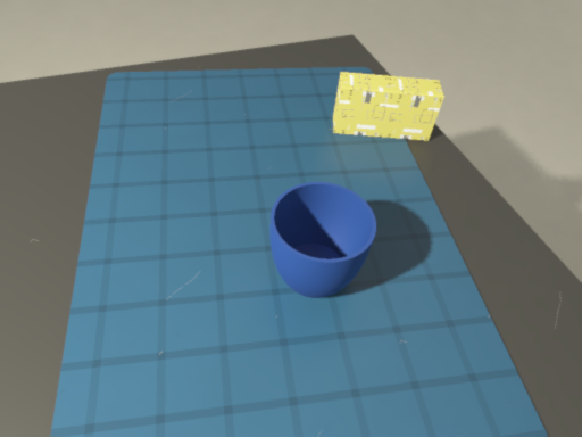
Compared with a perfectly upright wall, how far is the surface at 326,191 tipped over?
1 degree
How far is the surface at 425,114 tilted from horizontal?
90 degrees
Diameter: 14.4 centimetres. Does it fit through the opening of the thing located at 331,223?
no
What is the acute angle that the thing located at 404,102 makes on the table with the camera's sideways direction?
2 degrees
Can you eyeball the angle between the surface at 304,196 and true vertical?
1 degree
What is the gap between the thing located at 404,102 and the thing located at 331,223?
15.2 centimetres
